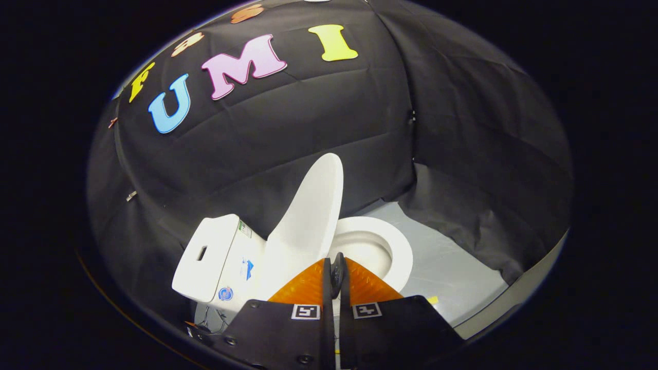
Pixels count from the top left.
which one closer to camera, the spot at (256, 219) or the spot at (300, 93)? The spot at (300, 93)
what is distance of the spot at (228, 132) to the camera
[m] Roughly 0.650m
Which is nearer to the camera, would you say: the spot at (215, 185) or the spot at (290, 98)? The spot at (290, 98)
For this image, determine the depth of the spot at (215, 166). [m] Roughly 0.729m
Camera-to-spot at (230, 248) range (m)? Roughly 0.397m
How much distance lies between the spot at (256, 219) and the spot at (290, 98), point to point (m)? Roughly 0.862m
